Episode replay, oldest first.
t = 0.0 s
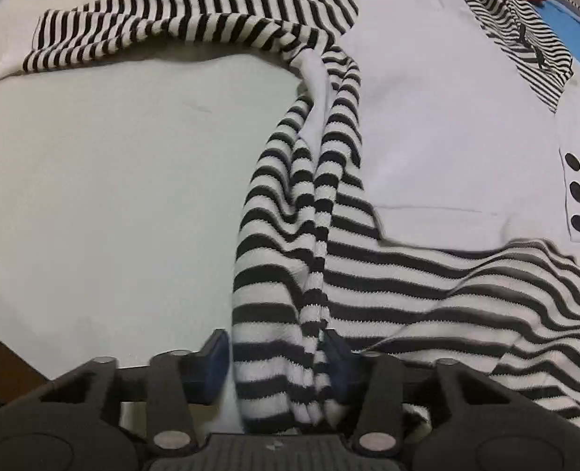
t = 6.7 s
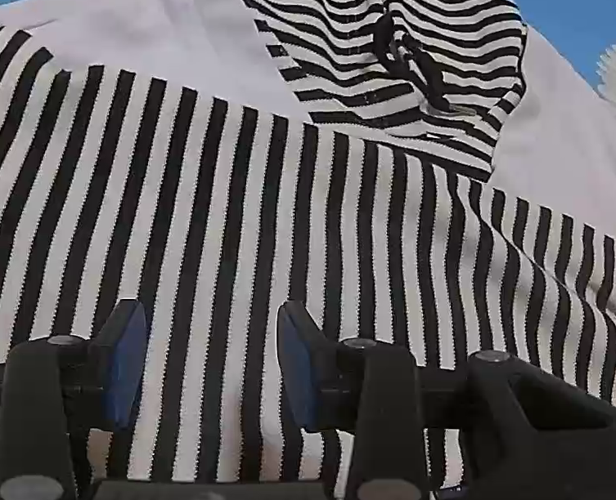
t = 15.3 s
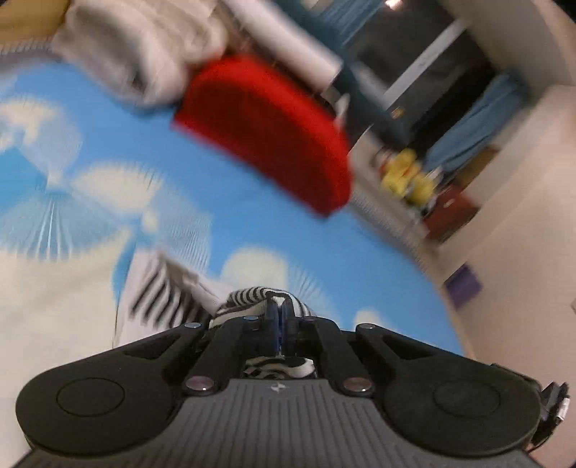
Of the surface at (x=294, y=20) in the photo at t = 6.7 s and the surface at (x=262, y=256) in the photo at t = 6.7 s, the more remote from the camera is the surface at (x=294, y=20) in the photo at t = 6.7 s.
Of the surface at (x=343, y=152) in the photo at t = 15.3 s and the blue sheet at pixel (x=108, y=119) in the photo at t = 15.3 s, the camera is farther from the surface at (x=343, y=152) in the photo at t = 15.3 s.
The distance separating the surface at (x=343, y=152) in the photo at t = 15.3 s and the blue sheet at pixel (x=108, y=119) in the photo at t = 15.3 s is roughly 62 centimeters.
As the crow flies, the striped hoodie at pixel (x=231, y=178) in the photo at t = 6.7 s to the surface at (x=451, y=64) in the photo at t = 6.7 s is 18 centimeters.
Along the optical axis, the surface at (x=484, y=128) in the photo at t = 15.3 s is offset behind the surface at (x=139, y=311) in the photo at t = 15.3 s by 119 centimeters.
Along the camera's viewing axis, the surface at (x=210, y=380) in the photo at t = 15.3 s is 6 centimeters out.
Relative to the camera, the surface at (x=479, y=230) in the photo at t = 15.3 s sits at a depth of 127 centimeters.
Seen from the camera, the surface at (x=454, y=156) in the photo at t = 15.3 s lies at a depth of 157 centimeters.
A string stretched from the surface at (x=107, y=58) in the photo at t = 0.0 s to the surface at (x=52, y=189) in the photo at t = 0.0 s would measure 12 centimeters.
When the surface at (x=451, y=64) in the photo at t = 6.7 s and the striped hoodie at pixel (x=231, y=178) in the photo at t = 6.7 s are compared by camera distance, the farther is the surface at (x=451, y=64) in the photo at t = 6.7 s.
